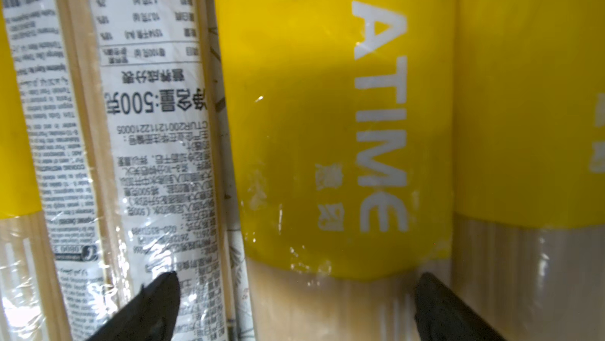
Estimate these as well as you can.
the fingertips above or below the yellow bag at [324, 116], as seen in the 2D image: Below
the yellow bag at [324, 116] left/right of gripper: Right
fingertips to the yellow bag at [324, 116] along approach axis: 2 centimetres
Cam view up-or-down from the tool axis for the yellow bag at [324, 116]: Up
